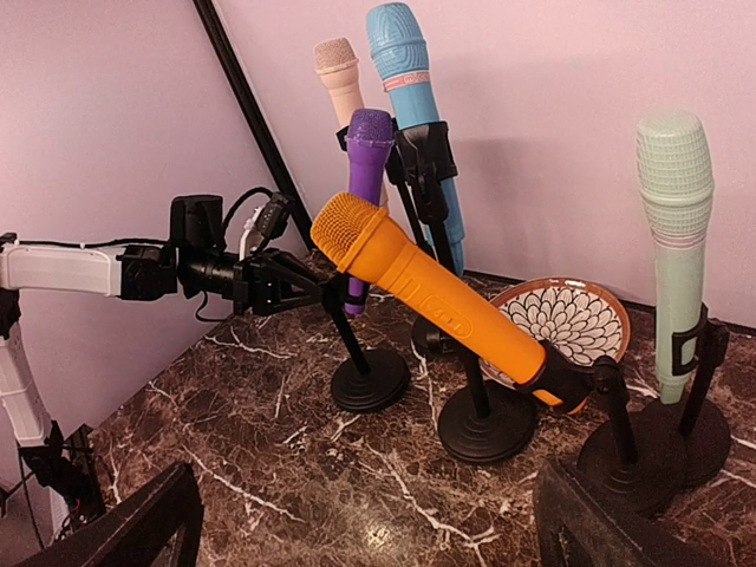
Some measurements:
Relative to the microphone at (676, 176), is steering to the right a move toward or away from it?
Toward.
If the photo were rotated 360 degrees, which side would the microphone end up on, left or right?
Right.
